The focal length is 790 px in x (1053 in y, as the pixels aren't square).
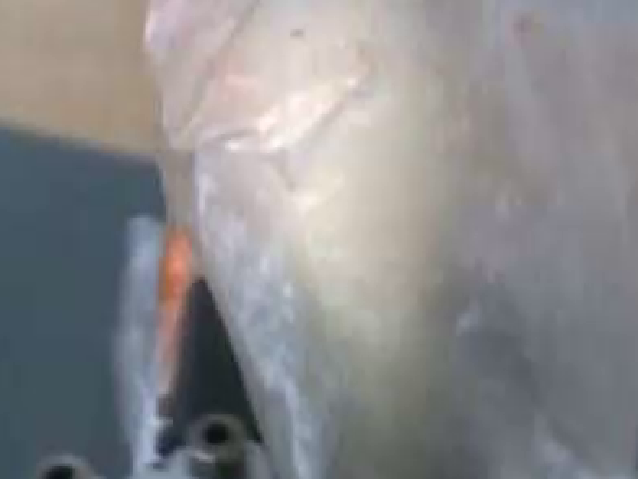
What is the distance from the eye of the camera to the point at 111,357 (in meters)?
0.205

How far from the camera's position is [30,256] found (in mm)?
230

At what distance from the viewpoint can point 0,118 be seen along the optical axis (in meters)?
0.275

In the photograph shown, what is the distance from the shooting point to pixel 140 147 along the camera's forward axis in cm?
25.8

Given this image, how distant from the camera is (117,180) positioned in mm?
248

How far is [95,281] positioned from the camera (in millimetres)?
222

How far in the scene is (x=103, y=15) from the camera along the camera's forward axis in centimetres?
31.2

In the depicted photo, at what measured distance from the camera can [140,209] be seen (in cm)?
23.8
